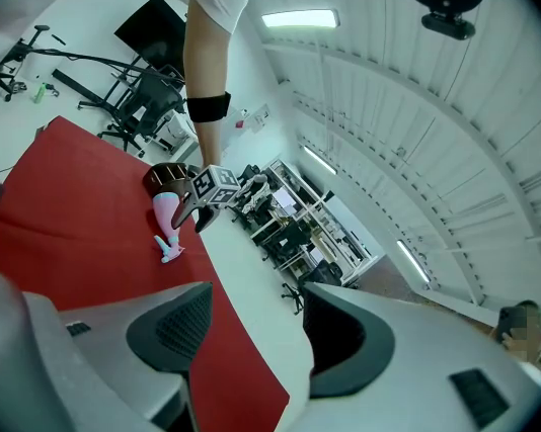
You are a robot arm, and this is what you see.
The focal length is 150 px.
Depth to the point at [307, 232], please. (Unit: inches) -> approximately 109.6 in
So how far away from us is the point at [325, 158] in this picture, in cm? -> approximately 376.6 cm
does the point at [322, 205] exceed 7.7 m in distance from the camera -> no
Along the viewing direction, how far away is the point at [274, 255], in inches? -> approximately 130.7 in
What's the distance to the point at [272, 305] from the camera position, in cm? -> approximately 206.5 cm
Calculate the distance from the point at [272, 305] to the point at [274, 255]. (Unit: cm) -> approximately 132.8 cm
